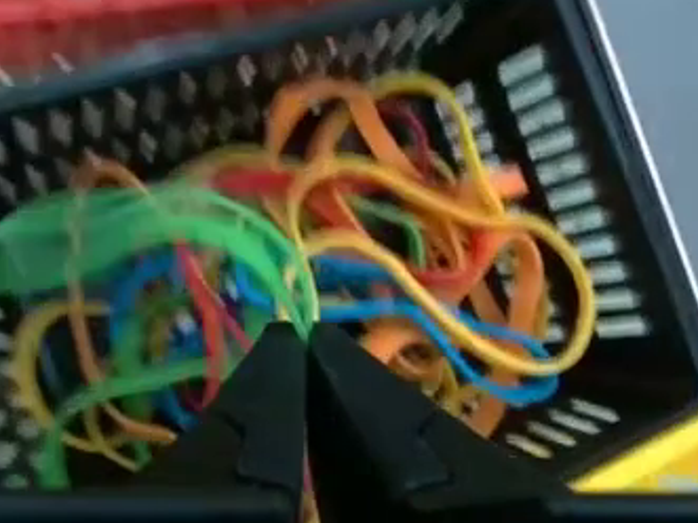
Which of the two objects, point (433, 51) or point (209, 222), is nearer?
point (209, 222)

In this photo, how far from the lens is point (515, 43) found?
0.176 m

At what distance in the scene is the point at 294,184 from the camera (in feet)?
0.535

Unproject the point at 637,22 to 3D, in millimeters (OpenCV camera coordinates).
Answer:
(661, -558, 1688)

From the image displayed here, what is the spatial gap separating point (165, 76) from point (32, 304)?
6.0 cm

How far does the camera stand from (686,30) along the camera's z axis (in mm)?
1743

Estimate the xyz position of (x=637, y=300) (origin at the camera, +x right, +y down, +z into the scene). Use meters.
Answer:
(0.067, 0.009, 0.176)

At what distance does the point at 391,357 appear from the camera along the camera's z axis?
16.1 centimetres

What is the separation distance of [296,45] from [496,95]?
6.4 cm

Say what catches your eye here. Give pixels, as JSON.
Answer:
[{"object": "green rubber band", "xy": [133, 241]}, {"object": "black mesh basket", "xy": [574, 127]}]

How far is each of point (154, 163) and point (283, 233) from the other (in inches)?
1.57

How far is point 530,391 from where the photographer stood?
17.5 centimetres

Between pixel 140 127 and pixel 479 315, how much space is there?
0.094 metres

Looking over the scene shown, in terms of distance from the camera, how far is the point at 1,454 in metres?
0.120

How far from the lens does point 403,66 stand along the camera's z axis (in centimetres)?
18.2

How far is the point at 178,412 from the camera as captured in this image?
0.494 ft

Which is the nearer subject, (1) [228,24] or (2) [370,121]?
(1) [228,24]

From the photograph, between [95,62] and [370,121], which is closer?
[95,62]
